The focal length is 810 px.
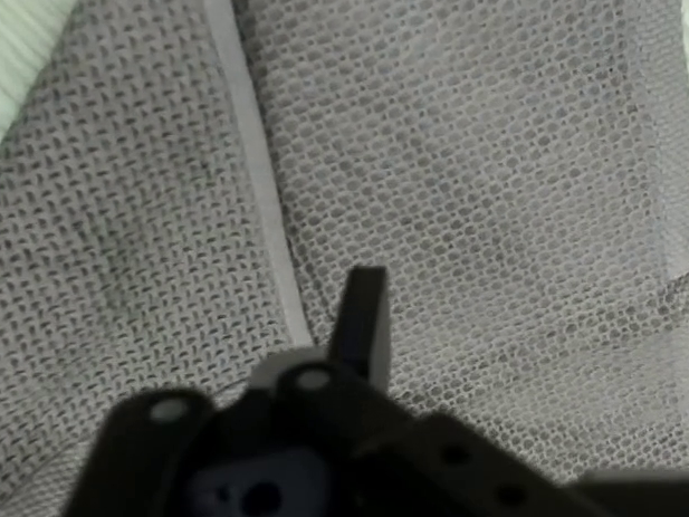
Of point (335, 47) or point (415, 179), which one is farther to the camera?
point (415, 179)

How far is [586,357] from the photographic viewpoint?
0.327 meters

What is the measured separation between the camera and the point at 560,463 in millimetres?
348

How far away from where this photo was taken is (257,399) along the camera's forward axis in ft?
0.393

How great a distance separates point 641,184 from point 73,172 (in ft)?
0.633

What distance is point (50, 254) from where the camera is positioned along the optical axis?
0.255 meters

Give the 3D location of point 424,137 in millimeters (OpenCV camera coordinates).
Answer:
(27, -40, 271)

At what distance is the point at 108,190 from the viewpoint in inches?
9.85

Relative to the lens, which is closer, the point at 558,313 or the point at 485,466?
the point at 485,466

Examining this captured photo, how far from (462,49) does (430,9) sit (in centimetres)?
1.7

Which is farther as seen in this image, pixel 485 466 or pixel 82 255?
pixel 82 255

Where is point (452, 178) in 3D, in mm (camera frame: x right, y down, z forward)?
(38, -28, 279)

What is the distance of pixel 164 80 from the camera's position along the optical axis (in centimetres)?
23.3

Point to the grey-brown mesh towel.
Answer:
(471, 89)

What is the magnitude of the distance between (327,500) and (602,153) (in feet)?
0.677

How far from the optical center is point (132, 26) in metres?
0.222

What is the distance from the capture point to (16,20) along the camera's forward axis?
9.48 inches

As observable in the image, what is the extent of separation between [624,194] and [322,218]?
0.368ft
